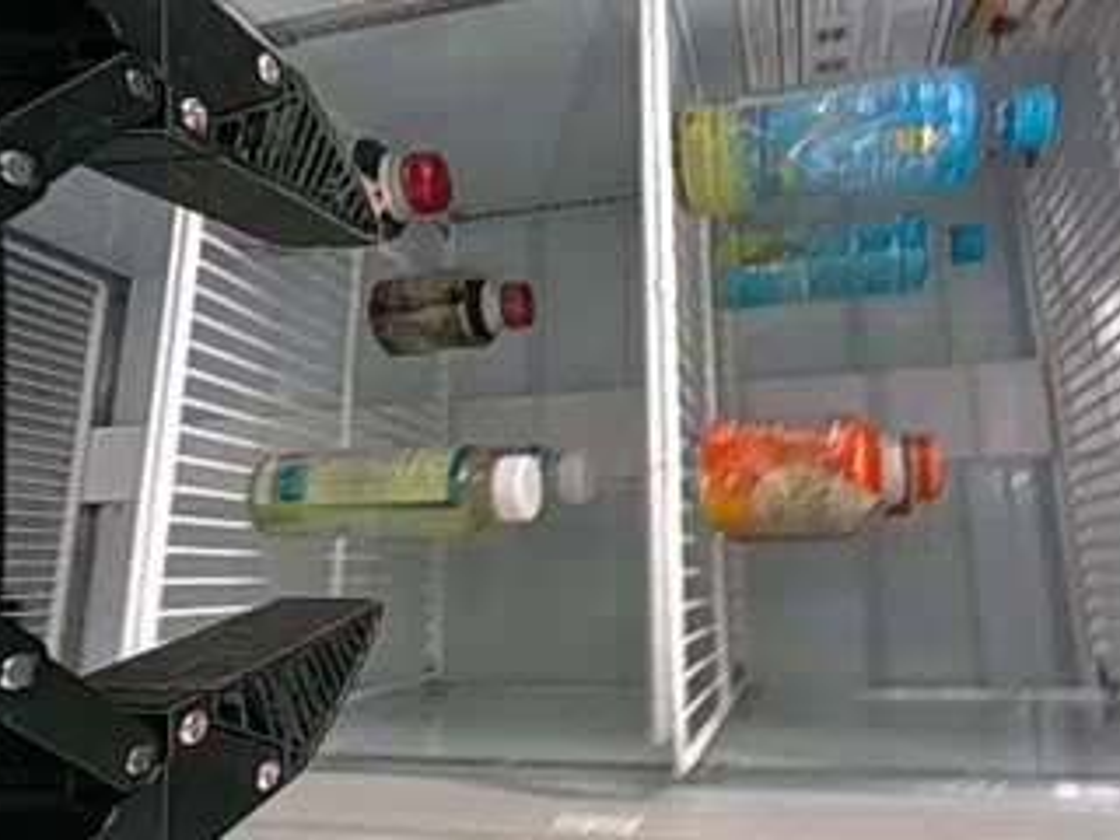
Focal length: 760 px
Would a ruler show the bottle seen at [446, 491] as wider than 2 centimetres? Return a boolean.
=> true
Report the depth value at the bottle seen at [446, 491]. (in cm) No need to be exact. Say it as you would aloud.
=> forty-five centimetres
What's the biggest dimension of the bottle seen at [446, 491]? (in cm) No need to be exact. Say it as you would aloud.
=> nineteen centimetres
